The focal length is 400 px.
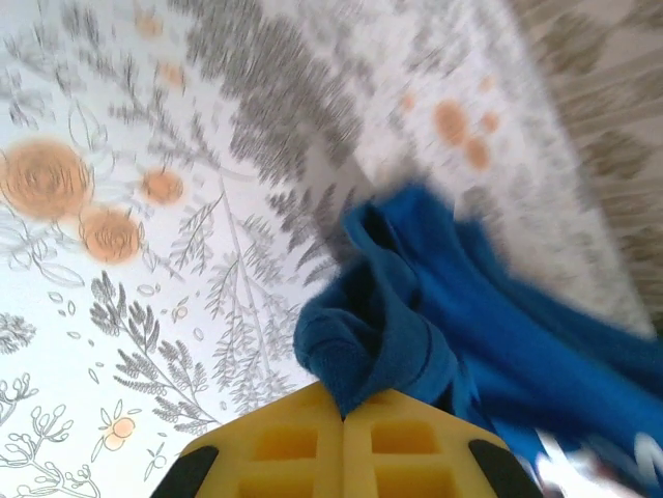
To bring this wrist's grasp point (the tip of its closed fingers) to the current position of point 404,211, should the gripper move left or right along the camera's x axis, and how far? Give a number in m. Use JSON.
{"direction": "right", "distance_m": 0.052}

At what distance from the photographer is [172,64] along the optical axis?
9.35 inches

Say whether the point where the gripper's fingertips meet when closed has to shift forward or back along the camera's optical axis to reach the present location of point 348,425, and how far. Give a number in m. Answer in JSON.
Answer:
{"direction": "back", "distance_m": 0.024}

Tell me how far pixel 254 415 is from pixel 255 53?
0.252 metres

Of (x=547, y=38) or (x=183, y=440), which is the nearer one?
(x=183, y=440)

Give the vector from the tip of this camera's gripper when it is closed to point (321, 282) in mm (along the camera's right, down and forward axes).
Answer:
(-11, -11, 192)

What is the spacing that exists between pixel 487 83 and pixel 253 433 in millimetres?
406

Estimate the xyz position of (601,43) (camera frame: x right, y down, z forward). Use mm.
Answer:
(276, -214, 414)

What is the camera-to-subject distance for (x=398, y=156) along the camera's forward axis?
1.071 ft

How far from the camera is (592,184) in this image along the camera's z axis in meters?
0.515

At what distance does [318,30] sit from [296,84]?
0.047 meters

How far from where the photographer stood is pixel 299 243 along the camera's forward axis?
27.8 cm

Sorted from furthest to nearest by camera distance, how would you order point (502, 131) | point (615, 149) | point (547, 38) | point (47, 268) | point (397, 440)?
point (615, 149), point (547, 38), point (502, 131), point (47, 268), point (397, 440)

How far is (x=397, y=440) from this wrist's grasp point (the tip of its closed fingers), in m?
0.023

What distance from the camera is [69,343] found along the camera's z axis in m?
0.207

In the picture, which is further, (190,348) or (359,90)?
(359,90)

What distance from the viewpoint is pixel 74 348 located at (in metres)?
0.208

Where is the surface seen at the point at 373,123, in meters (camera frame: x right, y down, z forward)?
(0.030, -0.098, 0.314)

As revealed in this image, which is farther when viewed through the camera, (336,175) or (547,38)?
(547,38)

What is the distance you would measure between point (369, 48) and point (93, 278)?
0.254m

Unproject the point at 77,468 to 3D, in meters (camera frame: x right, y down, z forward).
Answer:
(-0.134, 0.113, 0.207)

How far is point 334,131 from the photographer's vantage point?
0.295 metres

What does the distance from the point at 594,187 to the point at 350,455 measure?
57.6 cm

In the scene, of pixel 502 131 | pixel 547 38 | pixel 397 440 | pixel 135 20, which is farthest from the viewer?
pixel 547 38

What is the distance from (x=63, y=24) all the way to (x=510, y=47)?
0.389 m

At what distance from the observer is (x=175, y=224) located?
0.774ft

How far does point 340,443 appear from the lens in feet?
0.212
